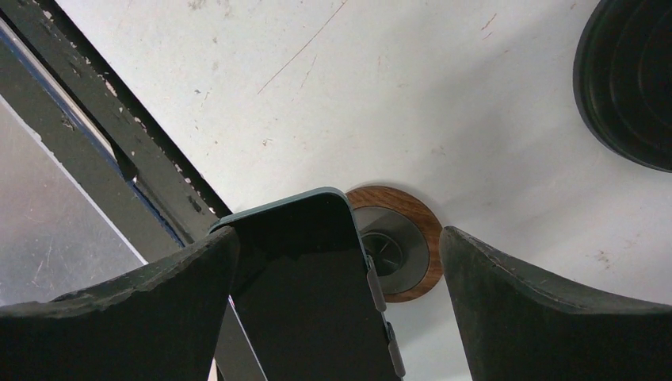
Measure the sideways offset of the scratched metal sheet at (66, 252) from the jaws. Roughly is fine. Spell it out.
Left thirty-two centimetres
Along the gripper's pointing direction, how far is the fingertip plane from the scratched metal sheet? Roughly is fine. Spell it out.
Twelve centimetres
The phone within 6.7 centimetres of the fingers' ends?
Yes
